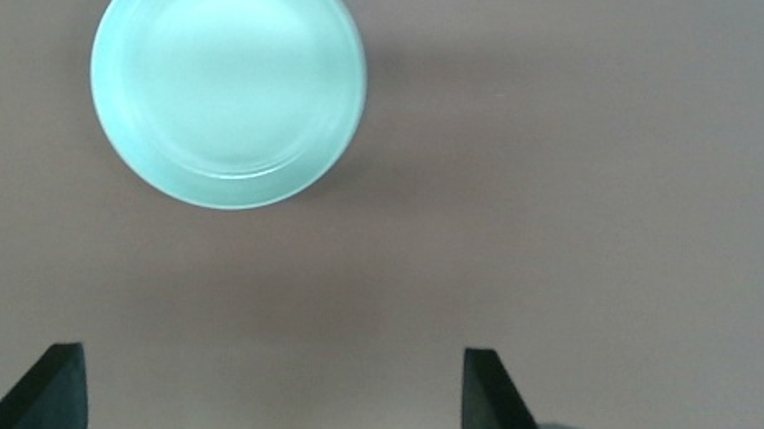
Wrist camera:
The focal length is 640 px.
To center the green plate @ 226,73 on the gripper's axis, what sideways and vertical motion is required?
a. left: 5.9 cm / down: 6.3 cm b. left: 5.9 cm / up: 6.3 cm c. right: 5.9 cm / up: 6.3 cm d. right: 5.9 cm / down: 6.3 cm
b
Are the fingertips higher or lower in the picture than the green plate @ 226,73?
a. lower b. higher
a
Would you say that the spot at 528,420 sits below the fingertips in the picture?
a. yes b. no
a
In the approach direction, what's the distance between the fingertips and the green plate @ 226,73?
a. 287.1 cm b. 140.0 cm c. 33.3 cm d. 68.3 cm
c
